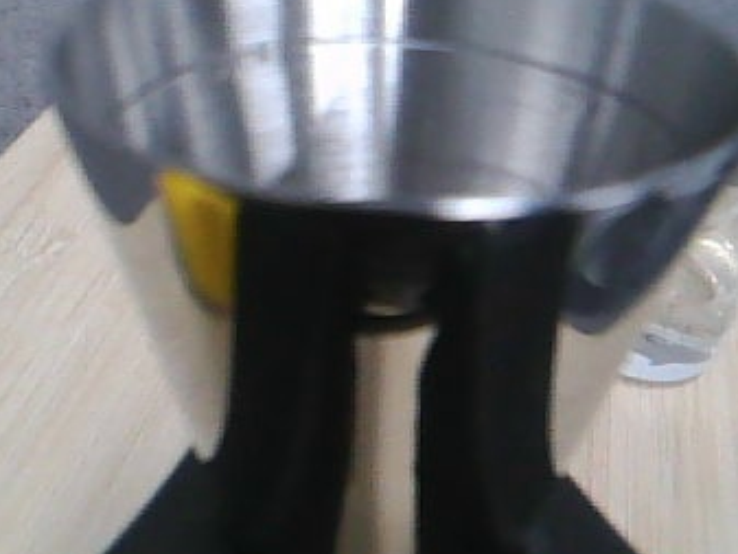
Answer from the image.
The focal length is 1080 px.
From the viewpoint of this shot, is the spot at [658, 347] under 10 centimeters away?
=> no
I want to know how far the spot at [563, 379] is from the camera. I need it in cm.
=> 6.9 centimeters
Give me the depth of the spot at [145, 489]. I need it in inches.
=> 9.3 inches
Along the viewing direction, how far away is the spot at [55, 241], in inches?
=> 11.6 inches
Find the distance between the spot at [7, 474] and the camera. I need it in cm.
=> 23.5 centimeters
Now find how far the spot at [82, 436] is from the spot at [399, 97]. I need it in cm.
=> 15.7 centimeters
